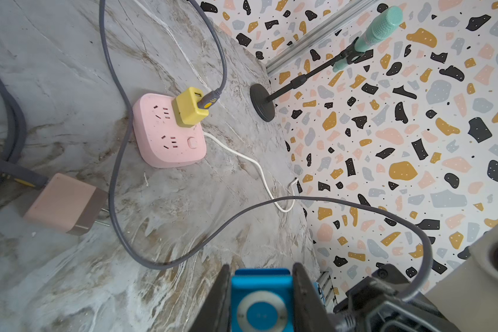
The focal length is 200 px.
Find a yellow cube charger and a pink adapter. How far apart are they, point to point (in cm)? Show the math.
Yellow cube charger: at (189, 115), depth ≈ 27.8 cm
Pink adapter: at (171, 145), depth ≈ 27.6 cm
Offset across the image ≈ 4.7 cm
Depth offset = 27.8 - 27.6 = 0.2 cm
Total distance = √(offset across the image² + depth offset²) = √(4.7² + 0.2²) = 4.7 cm
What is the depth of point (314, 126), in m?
0.690
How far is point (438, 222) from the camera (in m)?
0.516
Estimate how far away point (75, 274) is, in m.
0.186
